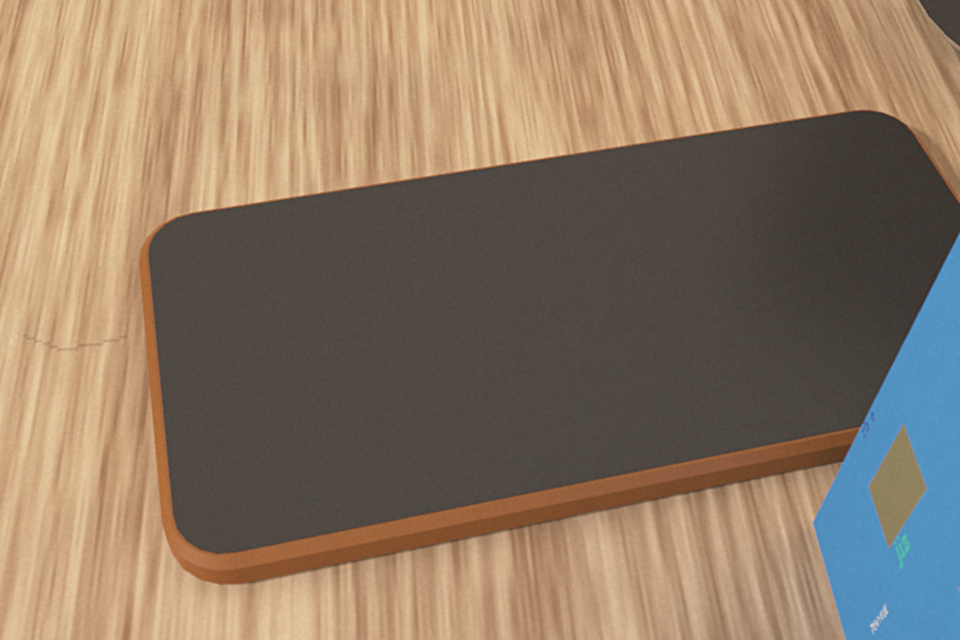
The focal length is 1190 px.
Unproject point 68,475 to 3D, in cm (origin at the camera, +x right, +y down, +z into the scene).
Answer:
(-6.8, 2.6, 19.8)

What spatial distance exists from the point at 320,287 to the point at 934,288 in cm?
10.8

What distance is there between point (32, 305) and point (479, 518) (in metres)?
0.095

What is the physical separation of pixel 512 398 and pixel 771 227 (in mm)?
63

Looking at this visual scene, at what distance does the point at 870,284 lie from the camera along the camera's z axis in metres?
0.217

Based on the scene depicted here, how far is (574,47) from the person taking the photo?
0.269 meters

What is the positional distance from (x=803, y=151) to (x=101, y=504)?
148 millimetres

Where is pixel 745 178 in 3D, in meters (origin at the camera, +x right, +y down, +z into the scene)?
(0.052, -0.028, 0.233)

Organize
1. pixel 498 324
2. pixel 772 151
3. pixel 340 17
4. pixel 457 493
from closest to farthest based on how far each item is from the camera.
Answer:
pixel 457 493 → pixel 498 324 → pixel 772 151 → pixel 340 17

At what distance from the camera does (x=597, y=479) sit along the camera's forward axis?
191 millimetres

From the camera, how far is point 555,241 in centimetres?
22.2

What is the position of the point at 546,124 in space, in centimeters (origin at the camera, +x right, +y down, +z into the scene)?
(1.4, -4.1, 25.3)

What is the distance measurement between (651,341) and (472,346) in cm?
3.1

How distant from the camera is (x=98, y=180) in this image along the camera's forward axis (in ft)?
0.786

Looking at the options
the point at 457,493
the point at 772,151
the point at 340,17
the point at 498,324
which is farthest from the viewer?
the point at 340,17

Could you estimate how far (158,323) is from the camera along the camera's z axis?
208 millimetres

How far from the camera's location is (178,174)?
24.1 cm

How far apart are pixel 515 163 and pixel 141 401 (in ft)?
0.276

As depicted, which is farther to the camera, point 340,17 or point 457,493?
point 340,17

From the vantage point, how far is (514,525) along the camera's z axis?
19.2cm

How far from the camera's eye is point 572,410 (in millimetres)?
199

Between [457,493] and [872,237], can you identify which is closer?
[457,493]
